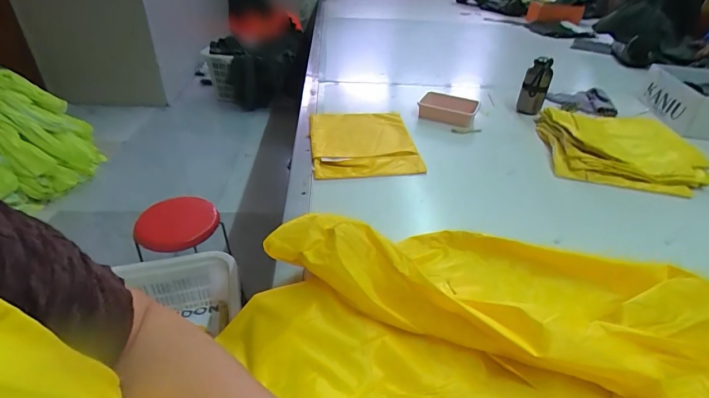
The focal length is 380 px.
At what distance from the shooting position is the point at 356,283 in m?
0.526

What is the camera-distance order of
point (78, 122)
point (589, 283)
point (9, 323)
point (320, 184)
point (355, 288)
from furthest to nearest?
point (78, 122), point (320, 184), point (589, 283), point (355, 288), point (9, 323)

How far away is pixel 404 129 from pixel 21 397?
101.3 centimetres

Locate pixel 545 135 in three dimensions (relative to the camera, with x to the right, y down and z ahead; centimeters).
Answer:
(55.3, -18.3, 109.4)

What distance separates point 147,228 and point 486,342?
4.063 feet

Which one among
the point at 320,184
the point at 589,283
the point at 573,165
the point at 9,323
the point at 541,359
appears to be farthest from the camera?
the point at 573,165

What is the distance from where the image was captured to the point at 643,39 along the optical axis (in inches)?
72.62

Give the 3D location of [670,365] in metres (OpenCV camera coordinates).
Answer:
(0.408, 0.215, 0.488)

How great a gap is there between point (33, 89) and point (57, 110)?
0.454 ft

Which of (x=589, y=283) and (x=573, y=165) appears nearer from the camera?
(x=589, y=283)

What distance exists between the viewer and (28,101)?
1858 mm

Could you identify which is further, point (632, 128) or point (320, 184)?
point (632, 128)

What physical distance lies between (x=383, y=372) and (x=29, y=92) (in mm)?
2335

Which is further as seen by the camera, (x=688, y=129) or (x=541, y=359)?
(x=688, y=129)

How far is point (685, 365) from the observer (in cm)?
48.9

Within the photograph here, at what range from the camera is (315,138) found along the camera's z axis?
39.27 inches

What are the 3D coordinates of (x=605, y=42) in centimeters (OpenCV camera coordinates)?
(151.9, -94.9, 229.3)

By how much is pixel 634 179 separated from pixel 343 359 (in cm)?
84.7

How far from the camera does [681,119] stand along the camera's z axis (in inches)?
47.20

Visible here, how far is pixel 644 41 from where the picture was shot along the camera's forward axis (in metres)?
1.846

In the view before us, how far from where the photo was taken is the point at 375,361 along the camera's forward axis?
0.495 m

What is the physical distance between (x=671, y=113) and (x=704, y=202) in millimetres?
574

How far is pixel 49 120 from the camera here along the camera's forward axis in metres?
1.886
